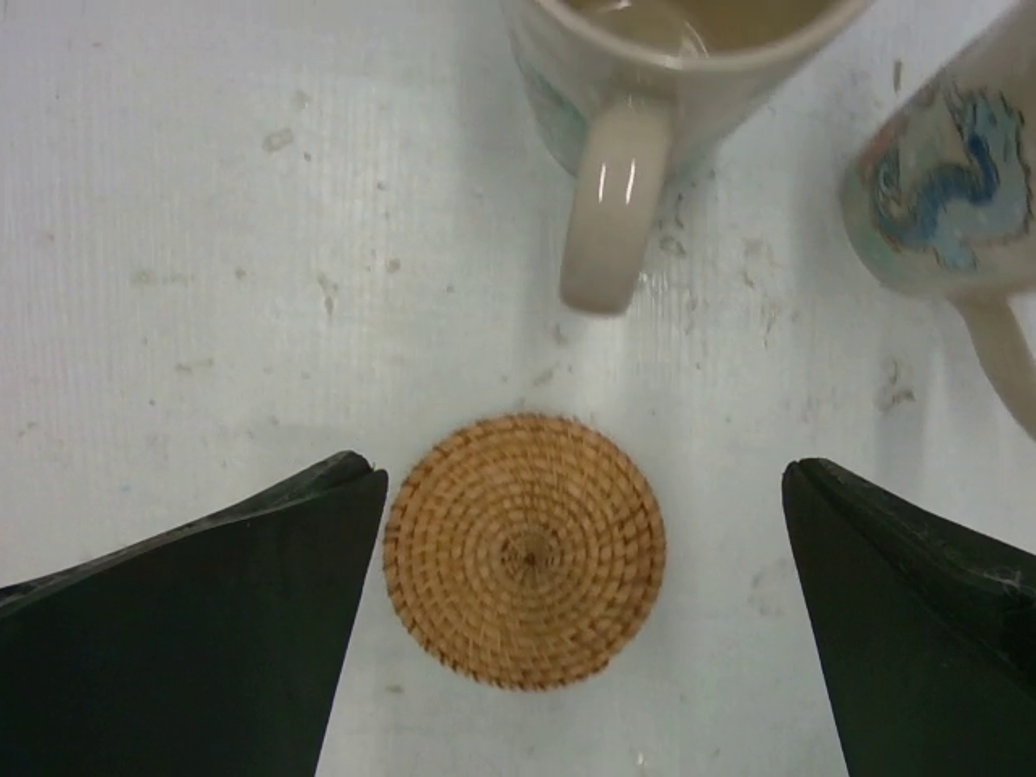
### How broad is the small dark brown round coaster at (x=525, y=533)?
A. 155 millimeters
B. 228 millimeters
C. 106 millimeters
C.

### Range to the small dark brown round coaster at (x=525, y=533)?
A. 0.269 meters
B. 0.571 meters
A.

